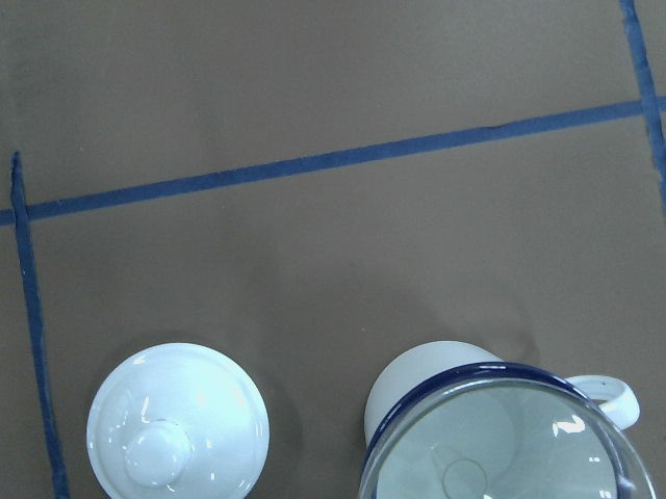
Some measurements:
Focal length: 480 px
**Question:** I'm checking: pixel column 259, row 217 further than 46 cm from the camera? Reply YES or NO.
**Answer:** NO

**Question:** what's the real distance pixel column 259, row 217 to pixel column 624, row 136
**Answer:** about 23.0 cm

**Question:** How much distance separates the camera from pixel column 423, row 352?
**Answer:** about 28.4 cm

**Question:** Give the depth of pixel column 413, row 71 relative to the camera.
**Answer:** about 29.9 cm

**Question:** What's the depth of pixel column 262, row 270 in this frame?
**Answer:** about 29.7 cm

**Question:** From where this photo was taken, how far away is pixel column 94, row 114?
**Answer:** about 30.1 cm

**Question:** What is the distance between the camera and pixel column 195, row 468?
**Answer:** about 26.8 cm

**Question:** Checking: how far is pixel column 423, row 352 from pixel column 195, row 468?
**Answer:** about 14.4 cm

